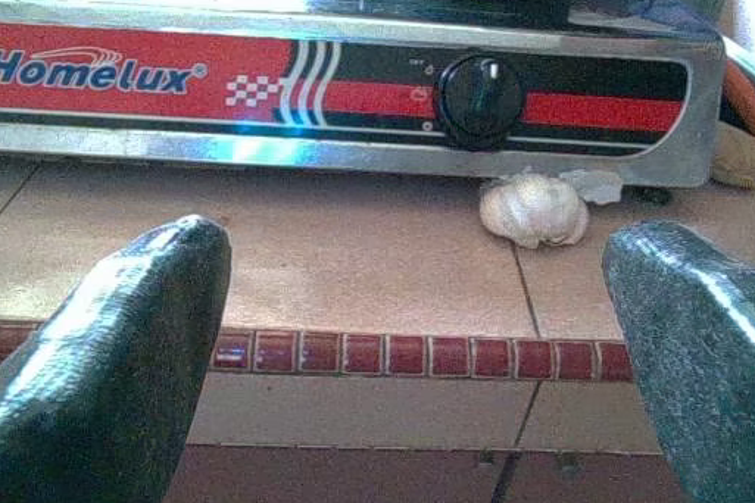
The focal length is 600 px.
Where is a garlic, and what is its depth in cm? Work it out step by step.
Position in the image: (529, 209)
Edges: (480, 211), (587, 211)
Size in the image = 587 - 480 = 107 px
True size ≈ 5.6 cm
Distance from the camera = focal length × true size / size in the image = 600 × 5.6 / 107 = 31.4 cm
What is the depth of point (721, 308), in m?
0.070
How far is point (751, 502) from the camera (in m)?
0.064
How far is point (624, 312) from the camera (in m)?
0.096
